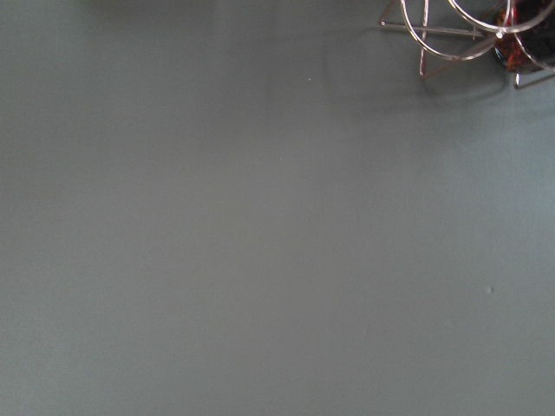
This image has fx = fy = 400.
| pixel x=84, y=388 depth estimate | 360 mm |
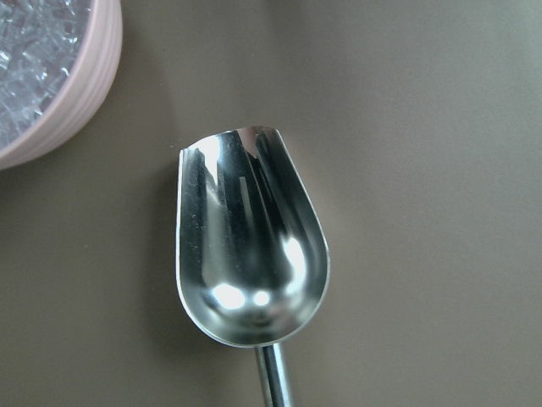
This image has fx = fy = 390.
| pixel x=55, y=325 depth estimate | 299 mm |
